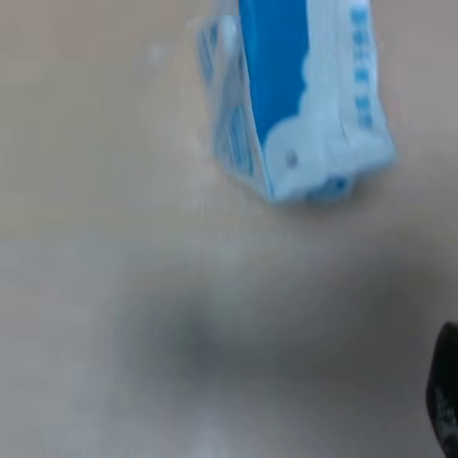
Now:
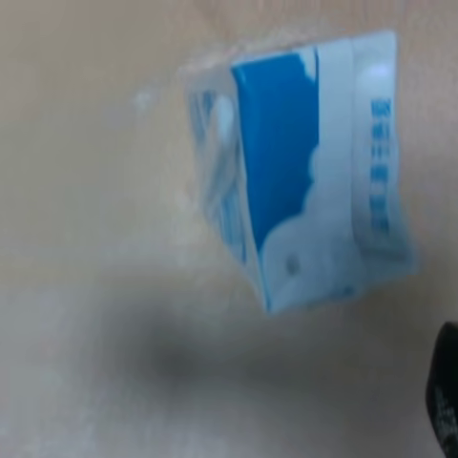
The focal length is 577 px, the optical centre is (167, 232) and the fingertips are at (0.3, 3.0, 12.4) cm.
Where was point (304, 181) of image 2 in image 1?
[299, 85]
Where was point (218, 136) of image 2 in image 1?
[223, 55]
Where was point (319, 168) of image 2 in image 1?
[310, 71]
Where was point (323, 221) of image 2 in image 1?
[316, 118]
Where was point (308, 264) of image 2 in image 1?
[305, 157]
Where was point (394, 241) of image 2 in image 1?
[377, 133]
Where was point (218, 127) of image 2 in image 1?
[223, 46]
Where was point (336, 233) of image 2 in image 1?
[327, 126]
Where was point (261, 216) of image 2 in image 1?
[264, 114]
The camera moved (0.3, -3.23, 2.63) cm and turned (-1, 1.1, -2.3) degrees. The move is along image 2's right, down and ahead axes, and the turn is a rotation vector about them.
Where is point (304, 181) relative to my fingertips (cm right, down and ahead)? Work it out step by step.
In image 1: (299, 85)
Lens distortion: small
Corrected for the turn = (299, 85) rotated by (1, -1.1, 2.3) degrees = (294, 80)
Parallax in y = 80 - 181 = -101 px
Pixels from centre = 80 - 232 = -152 px
Depth = (focal length * move down - pixels from centre * move ahead) / parallax = (577 * (-3.23) - (-152) * 2.63) / (-101) = (-1863.71 - (-399.76)) / (-101) = -1463.95 / (-101) = 14.5 cm
Right of the camera = (x - centre x) * depth / focal length = (304 - 167) * 14.5 / 577 = 3.4 cm
Down from the camera = (y - centre y) * depth / focal length = (181 - 232) * 14.5 / 577 = -1.3 cm
Offset = (right, down, depth) - fingertips = (3.4, -1.3, 14.5) - (0.3, 3.0, 12.4) = (3.1, -4.3, 2.1) cm
Between the fingers? no
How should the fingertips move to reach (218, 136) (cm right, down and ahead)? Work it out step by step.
In image 1: (223, 55)
Lens distortion: small
Corrected for the turn = (223, 55) rotated by (1, -1.1, 2.3) degrees = (219, 46)
Parallax in y = 46 - 136 = -90 px
Pixels from centre = 46 - 232 = -186 px
Depth = (focal length * move down - pixels from centre * move ahead) / parallax = (577 * (-3.23) - (-186) * 2.63) / (-90) = (-1863.71 - (-489.18)) / (-90) = -1374.53 / (-90) = 15.3 cm
Right of the camera = (x - centre x) * depth / focal length = (218 - 167) * 15.3 / 577 = 1.4 cm
Down from the camera = (y - centre y) * depth / focal length = (136 - 232) * 15.3 / 577 = -2.5 cm
Offset = (right, down, depth) - fingertips = (1.4, -2.5, 15.3) - (0.3, 3.0, 12.4) = (1.1, -5.5, 2.9) cm
Between the fingers? no
